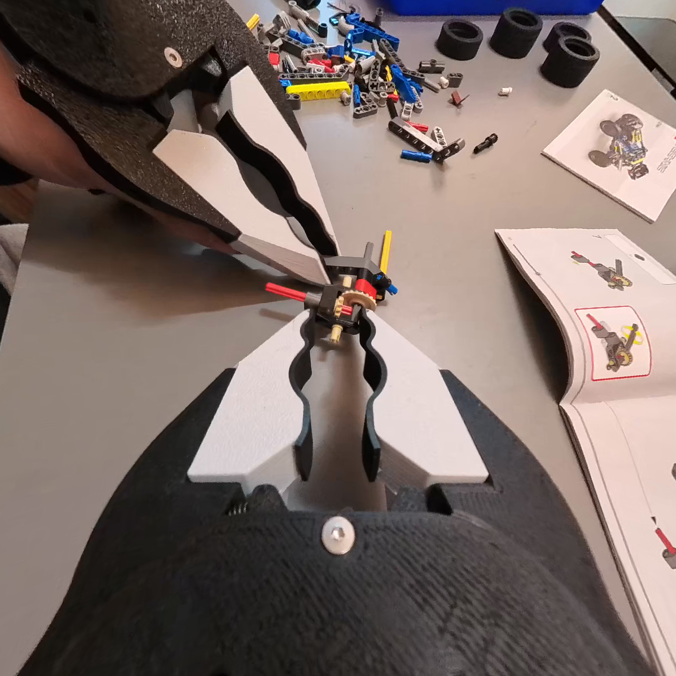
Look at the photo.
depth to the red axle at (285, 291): 15.1 centimetres
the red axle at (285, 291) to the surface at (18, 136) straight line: 11.8 centimetres
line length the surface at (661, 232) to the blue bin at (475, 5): 31.7 centimetres
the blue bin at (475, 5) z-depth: 31.5 centimetres
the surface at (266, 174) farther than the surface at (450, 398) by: 6.5 centimetres
